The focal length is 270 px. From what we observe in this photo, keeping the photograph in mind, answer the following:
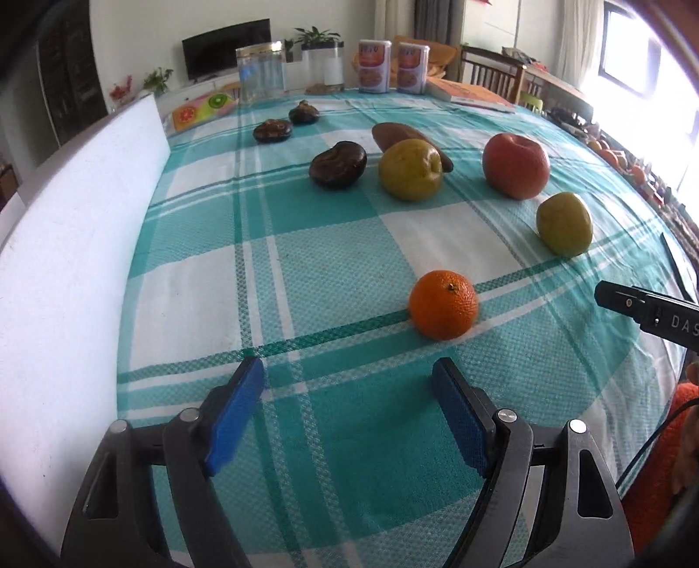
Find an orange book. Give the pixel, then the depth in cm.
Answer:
[477,93], 44.6 cm

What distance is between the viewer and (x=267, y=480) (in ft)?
0.29

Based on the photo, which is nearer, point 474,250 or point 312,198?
point 474,250

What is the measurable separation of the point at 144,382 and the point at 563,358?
0.769ft

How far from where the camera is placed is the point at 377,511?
8.1cm

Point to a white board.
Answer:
(65, 284)

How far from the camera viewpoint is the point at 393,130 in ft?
0.69

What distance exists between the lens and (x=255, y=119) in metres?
0.34

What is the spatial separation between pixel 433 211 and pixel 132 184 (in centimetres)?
26.0

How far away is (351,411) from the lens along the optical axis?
10.8 cm

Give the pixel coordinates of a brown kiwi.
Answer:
[405,134]

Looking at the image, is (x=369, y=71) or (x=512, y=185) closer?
(x=512, y=185)

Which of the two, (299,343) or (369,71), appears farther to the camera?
(369,71)

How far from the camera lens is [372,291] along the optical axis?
147 mm

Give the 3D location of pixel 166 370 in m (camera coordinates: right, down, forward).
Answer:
(-0.094, 0.043, 0.115)

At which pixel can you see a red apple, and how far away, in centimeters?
(516, 164), 17.7 centimeters

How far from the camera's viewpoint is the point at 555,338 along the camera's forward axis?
12.2 cm

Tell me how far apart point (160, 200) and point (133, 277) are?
0.336ft

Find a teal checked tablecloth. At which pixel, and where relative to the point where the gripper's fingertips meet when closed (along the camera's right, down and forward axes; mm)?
(306, 270), offset (-22, -46, 25)

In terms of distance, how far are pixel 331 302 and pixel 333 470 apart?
0.08 meters

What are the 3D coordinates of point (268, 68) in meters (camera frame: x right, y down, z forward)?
(-0.136, -0.392, 0.346)

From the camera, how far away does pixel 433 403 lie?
10.9 centimetres
